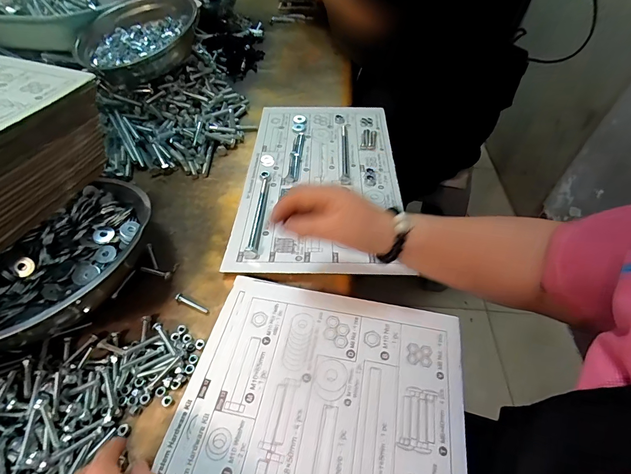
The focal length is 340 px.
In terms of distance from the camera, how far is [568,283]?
28.2cm

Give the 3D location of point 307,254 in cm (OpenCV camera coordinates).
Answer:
(-1.0, 2.2, 42.7)

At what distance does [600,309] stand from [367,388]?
8.08 inches

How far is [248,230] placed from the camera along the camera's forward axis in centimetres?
45.6

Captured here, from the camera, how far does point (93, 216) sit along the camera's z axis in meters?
0.432

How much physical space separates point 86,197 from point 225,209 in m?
0.172

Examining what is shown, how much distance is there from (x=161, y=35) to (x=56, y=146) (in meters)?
0.388

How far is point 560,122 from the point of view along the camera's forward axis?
115.8cm

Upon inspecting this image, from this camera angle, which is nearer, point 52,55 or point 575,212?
point 52,55

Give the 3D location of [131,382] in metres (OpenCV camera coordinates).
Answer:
(-0.180, 0.142, 0.331)

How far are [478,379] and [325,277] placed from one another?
95.7 centimetres

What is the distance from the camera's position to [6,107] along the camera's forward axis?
33.4 centimetres

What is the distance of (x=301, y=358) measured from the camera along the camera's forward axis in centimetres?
34.2

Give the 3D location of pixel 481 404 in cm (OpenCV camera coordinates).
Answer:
(53.2, 53.6, 108.3)

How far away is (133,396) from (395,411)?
24.9cm

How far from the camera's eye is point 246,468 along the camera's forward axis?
0.286 m

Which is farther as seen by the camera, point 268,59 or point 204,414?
point 268,59

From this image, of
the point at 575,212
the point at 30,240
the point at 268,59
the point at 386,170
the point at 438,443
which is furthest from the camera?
the point at 575,212

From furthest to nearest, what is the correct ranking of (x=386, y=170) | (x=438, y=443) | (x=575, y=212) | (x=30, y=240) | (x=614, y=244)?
(x=575, y=212) > (x=386, y=170) > (x=30, y=240) > (x=438, y=443) > (x=614, y=244)

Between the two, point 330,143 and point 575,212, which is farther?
point 575,212

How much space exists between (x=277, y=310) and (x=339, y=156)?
12.07 inches

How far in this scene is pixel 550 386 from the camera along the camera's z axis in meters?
1.034

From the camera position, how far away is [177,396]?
1.085 ft
